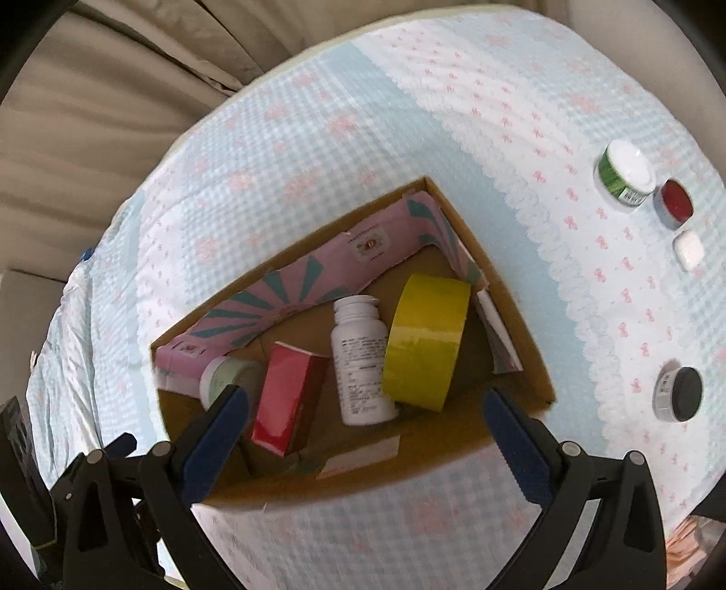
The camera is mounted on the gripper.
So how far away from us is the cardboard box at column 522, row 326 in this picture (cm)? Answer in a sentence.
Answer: Seen from the camera, the cardboard box at column 522, row 326 lies at a depth of 13.7 centimetres.
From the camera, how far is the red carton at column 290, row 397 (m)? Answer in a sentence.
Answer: In this image, the depth of the red carton at column 290, row 397 is roughly 0.234 metres.
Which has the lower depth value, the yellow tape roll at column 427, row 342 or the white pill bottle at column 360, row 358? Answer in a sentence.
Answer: Measured from the camera, the closer of the yellow tape roll at column 427, row 342 and the white pill bottle at column 360, row 358 is the yellow tape roll.
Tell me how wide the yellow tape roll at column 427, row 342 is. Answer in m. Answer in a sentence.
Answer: The physical width of the yellow tape roll at column 427, row 342 comes out to 0.041 metres.
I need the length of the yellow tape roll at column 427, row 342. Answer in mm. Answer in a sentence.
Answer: At full length, the yellow tape roll at column 427, row 342 measures close to 85 millimetres.
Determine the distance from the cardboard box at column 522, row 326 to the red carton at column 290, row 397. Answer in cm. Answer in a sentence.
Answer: Between the cardboard box at column 522, row 326 and the red carton at column 290, row 397, the distance is 19.4 centimetres.
